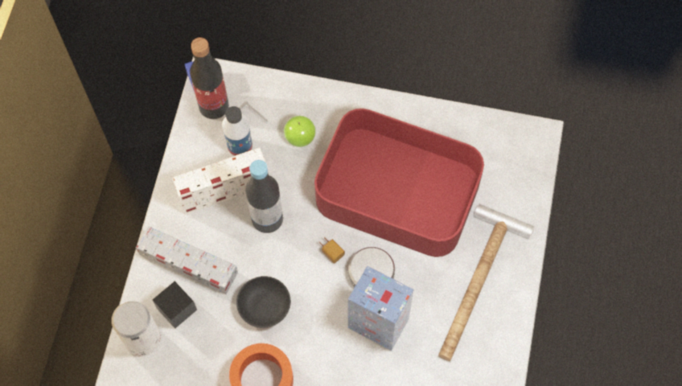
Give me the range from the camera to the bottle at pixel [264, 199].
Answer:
~2.00 m
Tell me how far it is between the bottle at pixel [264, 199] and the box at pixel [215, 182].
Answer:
~0.13 m
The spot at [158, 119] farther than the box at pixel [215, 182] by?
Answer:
~0.84 m
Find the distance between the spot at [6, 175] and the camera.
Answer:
~2.21 m
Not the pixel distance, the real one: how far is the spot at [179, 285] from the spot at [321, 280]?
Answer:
~0.26 m
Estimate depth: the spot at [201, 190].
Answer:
~2.08 m
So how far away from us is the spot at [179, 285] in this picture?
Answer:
~2.04 m
